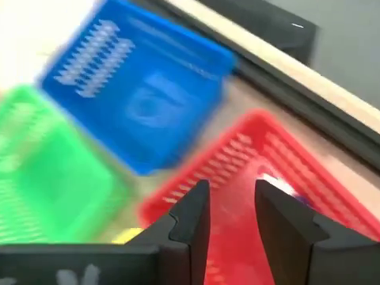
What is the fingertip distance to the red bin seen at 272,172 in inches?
roughly 4.4 inches

